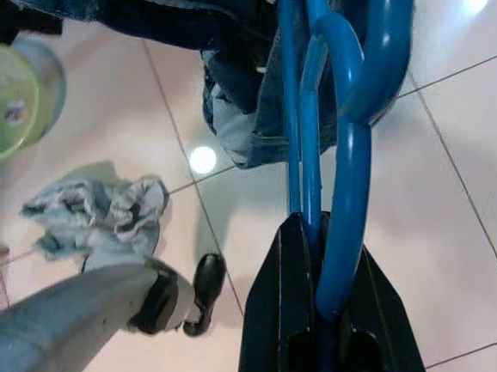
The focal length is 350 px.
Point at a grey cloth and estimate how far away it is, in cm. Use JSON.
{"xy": [96, 220], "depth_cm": 76.8}
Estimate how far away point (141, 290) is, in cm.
42.3
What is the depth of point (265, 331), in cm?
6.4
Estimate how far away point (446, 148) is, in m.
0.715
